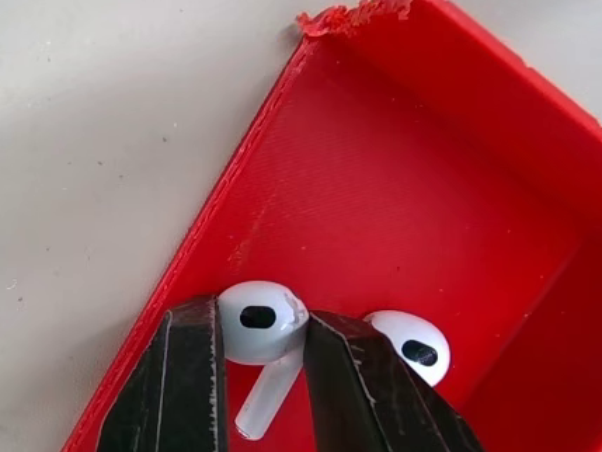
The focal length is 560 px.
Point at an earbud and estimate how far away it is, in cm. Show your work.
Location: (416, 339)
Endpoints: (386, 310), (447, 371)
Span in pixels = sqrt((447 - 386)**2 + (371 - 310)**2) = 86 px
Real span ~ 1.6 cm
Depth = focal length * real span / span in pixels = 560 * 1.6 / 86 = 10.4 cm
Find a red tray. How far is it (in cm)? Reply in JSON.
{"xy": [413, 173], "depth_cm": 10.3}
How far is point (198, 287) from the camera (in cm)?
10.5
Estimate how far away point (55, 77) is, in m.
0.093
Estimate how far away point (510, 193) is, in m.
0.107
